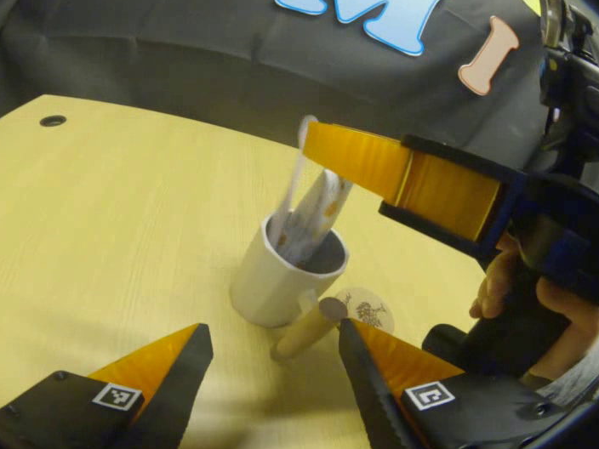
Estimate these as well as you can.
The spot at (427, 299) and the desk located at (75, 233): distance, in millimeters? Close to 485 mm.
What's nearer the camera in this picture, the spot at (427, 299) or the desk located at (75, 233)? The desk located at (75, 233) is closer.
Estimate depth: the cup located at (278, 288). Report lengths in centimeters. Estimated at 20.5 cm.
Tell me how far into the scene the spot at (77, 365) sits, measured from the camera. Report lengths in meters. The camera is 0.125 m from the spot at (77, 365).
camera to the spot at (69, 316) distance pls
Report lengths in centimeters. Its depth is about 15.0 cm.
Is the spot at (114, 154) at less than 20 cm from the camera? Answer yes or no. No
